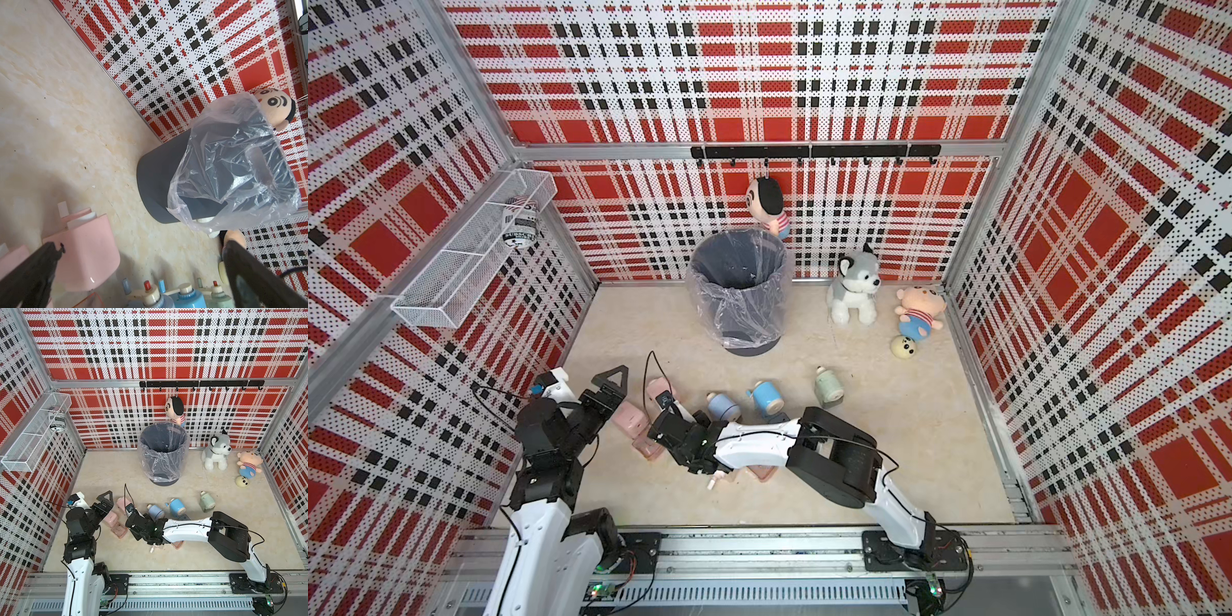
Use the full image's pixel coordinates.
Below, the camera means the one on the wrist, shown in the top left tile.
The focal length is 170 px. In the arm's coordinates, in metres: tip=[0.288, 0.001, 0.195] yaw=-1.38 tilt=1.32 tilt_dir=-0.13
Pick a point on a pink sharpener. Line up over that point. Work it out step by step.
Pink sharpener: pixel (82, 251)
Spot straight below the gripper: (4, 277)
Offset right in the picture ≈ 0.039 m
Offset up in the picture ≈ 0.020 m
Picture right, in the arm's axes = (cos(yaw), sin(yaw)) = (cos(-1.38), sin(-1.38)) = (0.190, -0.982)
Picture up, in the arm's axes = (-sin(yaw), cos(yaw)) = (0.982, 0.190)
Move = offset right · picture right + offset up · picture up = 0.039 · (0.190, -0.982) + 0.020 · (0.982, 0.190) = (0.027, -0.034) m
Goal = tip + move = (0.288, 0.001) + (0.027, -0.034) = (0.315, -0.033) m
Length of the move = √(0.027² + (-0.034)²) = 0.043 m
Lined up already (within 0.02 m)? 0.043 ≥ 0.02, so no
